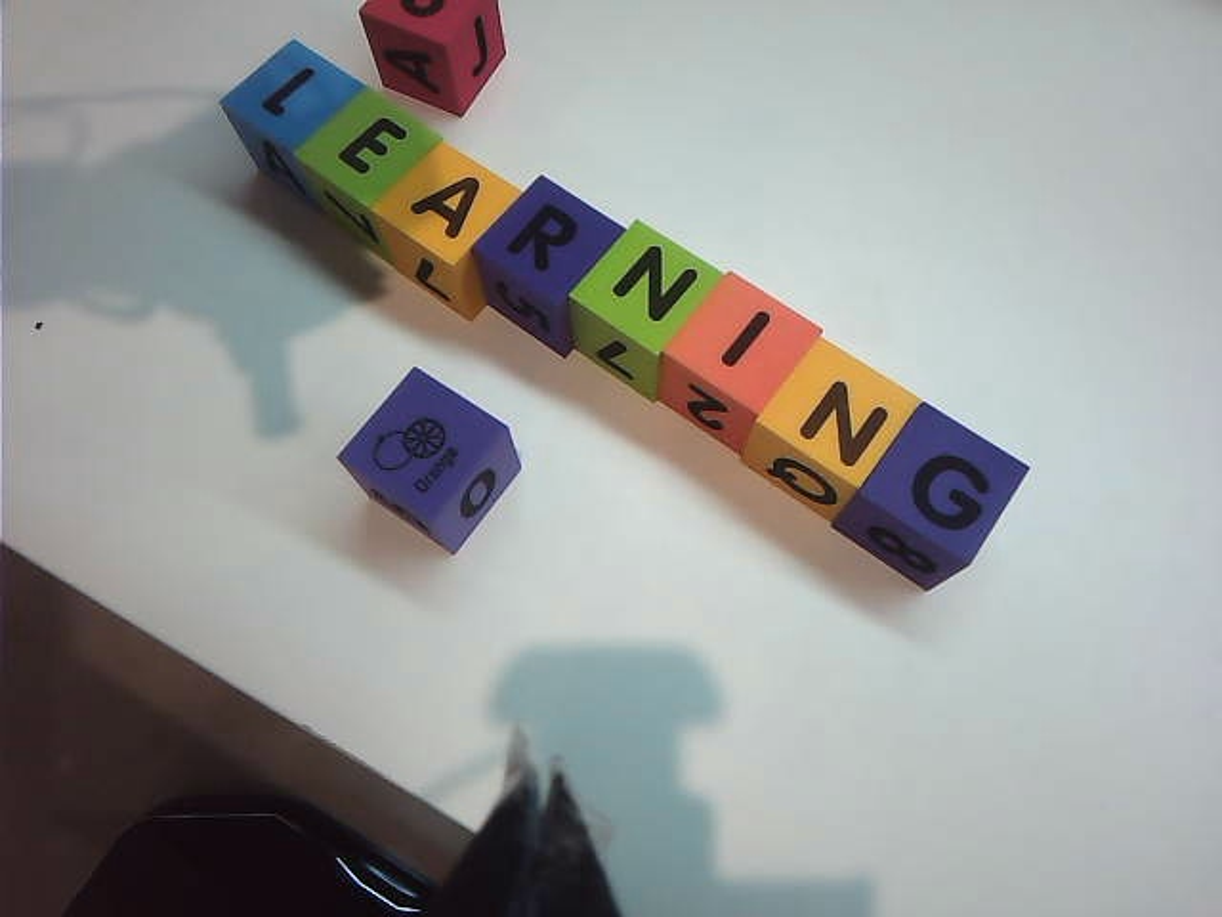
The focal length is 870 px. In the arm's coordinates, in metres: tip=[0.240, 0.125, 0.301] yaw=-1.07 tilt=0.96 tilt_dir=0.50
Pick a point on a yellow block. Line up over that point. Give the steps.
Yellow block: at (837, 411)
Spot straight below the gripper: (600, 827)
Gap right in the picture ≈ 0.098 m
Gap up in the picture ≈ 0.164 m
Picture right, in the arm's axes = (cos(yaw), sin(yaw)) = (cos(-1.07), sin(-1.07)) = (0.480, -0.877)
Picture up, in the arm's axes = (-sin(yaw), cos(yaw)) = (0.877, 0.480)
Move = gap right × picture right + gap up × picture up = 0.098 × (0.480, -0.877) + 0.164 × (0.877, 0.480) = (0.191, -0.007) m
New position = tip + move = (0.240, 0.125) + (0.191, -0.007) = (0.431, 0.118) m
Distance to move = √(0.191² + (-0.007)²) = 0.191 m
Already lined up (within 0.02 m)? 0.191 ≥ 0.02, so no
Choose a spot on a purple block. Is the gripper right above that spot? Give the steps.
Purple block: at (927, 507)
Spot straight below the gripper: (600, 827)
Gap right in the picture ≈ 0.131 m
Gap up in the picture ≈ 0.123 m
Picture right, in the arm's axes = (cos(yaw), sin(yaw)) = (cos(-1.07), sin(-1.07)) = (0.480, -0.877)
Picture up, in the arm's axes = (-sin(yaw), cos(yaw)) = (0.877, 0.480)
Move = gap right × picture right + gap up × picture up = 0.131 × (0.480, -0.877) + 0.123 × (0.877, 0.480) = (0.171, -0.056) m
New position = tip + move = (0.240, 0.125) + (0.171, -0.056) = (0.411, 0.069) m
Distance to move = √(0.171² + (-0.056)²) = 0.180 m
Lined up (within 0.02 m)? 0.180 ≥ 0.02, so no
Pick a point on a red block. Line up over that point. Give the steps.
Red block: at (440, 48)
Spot straight below the gripper: (600, 827)
Gap right in the picture ≈ -0.091 m
Gap up in the picture ≈ 0.359 m
Picture right, in the arm's axes = (cos(yaw), sin(yaw)) = (cos(-1.07), sin(-1.07)) = (0.480, -0.877)
Picture up, in the arm's axes = (-sin(yaw), cos(yaw)) = (0.877, 0.480)
Move = gap right × picture right + gap up × picture up = -0.091 × (0.480, -0.877) + 0.359 × (0.877, 0.480) = (0.271, 0.252) m
New position = tip + move = (0.240, 0.125) + (0.271, 0.252) = (0.511, 0.377) m
Distance to move = √(0.271² + 0.252²) = 0.370 m
Already lined up (within 0.02 m)? 0.370 ≥ 0.02, so no
